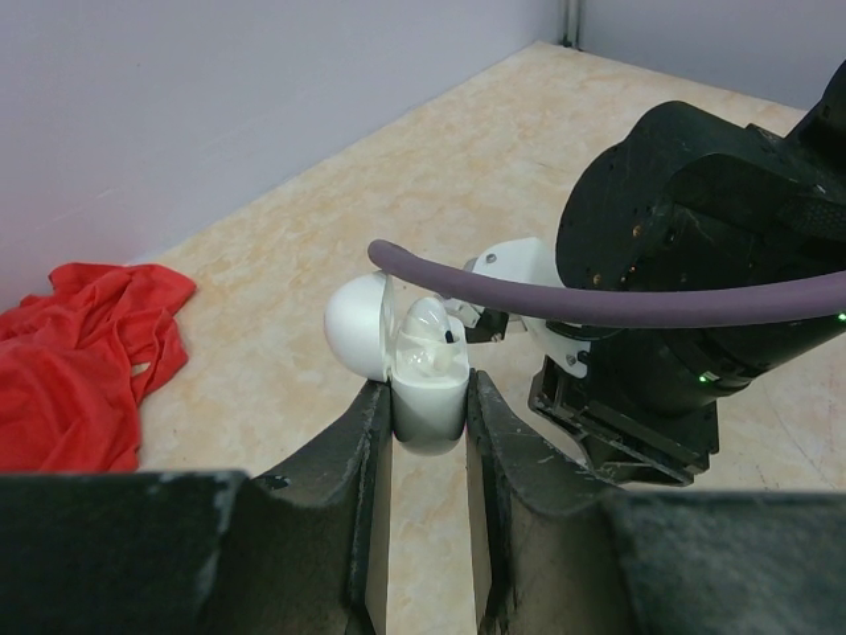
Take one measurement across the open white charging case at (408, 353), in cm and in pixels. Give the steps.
Physical size ≈ 4.7 cm
Opposite edges: (354, 280), (463, 426)
Size in the image = √((463 − 354)² + (426 − 280)²) = 182 px
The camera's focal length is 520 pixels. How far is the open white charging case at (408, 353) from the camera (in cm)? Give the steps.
Distance = focal length × physical size / size in the image = 520 × 4.7 / 182 = 13.4 cm
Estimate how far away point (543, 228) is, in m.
0.545
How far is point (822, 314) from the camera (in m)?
0.108
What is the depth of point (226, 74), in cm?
56.5
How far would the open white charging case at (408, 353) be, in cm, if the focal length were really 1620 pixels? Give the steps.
Distance = focal length × physical size / size in the image = 1620 × 4.7 / 182 = 41.8 cm
